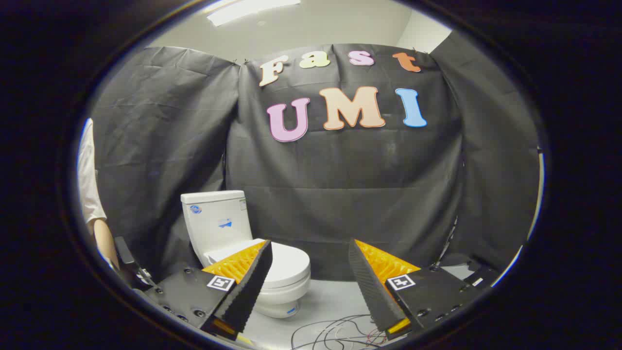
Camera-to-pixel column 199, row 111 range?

0.756 metres.

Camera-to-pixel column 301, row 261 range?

0.467 metres.

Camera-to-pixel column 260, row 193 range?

0.965 metres.

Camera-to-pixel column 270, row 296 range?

0.340 metres.

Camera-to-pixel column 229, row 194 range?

0.694 metres.

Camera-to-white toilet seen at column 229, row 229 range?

0.669 metres.

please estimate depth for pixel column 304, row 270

0.422 metres.

